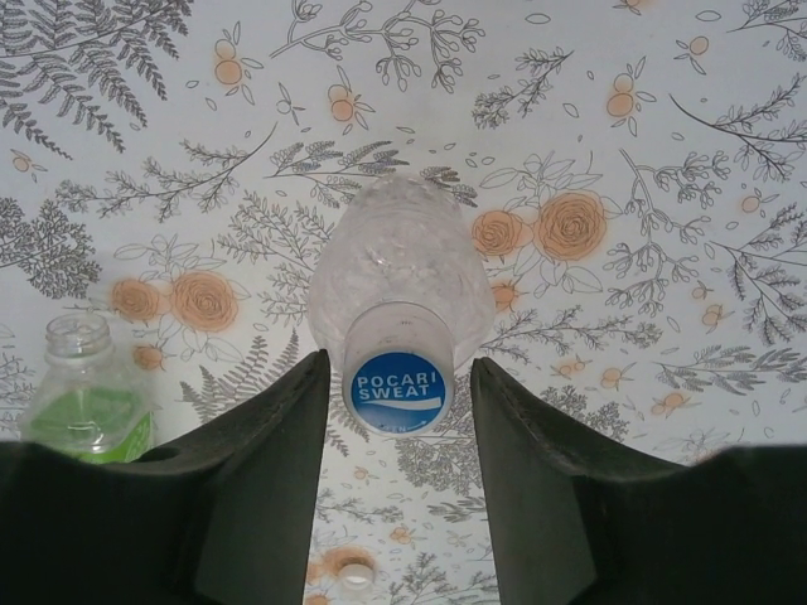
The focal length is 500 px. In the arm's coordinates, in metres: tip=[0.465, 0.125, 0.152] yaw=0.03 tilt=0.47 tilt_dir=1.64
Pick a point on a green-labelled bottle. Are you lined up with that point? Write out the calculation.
Green-labelled bottle: at (78, 409)
Going straight down, the gripper lands at: (400, 364)
Offset right in the picture ~ -0.188 m
Offset up in the picture ~ -0.090 m
Picture right, in the arm's axes = (cos(yaw), sin(yaw)) = (cos(0.03), sin(0.03)) = (1.000, 0.030)
Picture up, in the arm's axes = (-sin(yaw), cos(yaw)) = (-0.030, 1.000)
Move = offset right * picture right + offset up * picture up = -0.188 * (1.000, 0.030) + (-0.090) * (-0.030, 1.000) = (-0.185, -0.096) m
New position = tip + move = (0.465, 0.125) + (-0.185, -0.096) = (0.280, 0.029) m
Distance to move = sqrt((-0.185)**2 + (-0.096)**2) = 0.208 m
Lined up (within 0.02 m)? 0.208 >= 0.02, so no
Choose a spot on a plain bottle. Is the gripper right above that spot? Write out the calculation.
Plain bottle: at (397, 271)
Going straight down, the gripper lands at: (400, 364)
Offset right in the picture ~ -0.001 m
Offset up in the picture ~ 0.025 m
Picture right, in the arm's axes = (cos(yaw), sin(yaw)) = (cos(0.03), sin(0.03)) = (1.000, 0.030)
Picture up, in the arm's axes = (-sin(yaw), cos(yaw)) = (-0.030, 1.000)
Move = offset right * picture right + offset up * picture up = -0.001 * (1.000, 0.030) + 0.025 * (-0.030, 1.000) = (-0.002, 0.025) m
New position = tip + move = (0.465, 0.125) + (-0.002, 0.025) = (0.463, 0.150) m
Distance to move = sqrt((-0.002)**2 + 0.025**2) = 0.025 m
Lined up (within 0.02 m)? 0.025 >= 0.02, so no
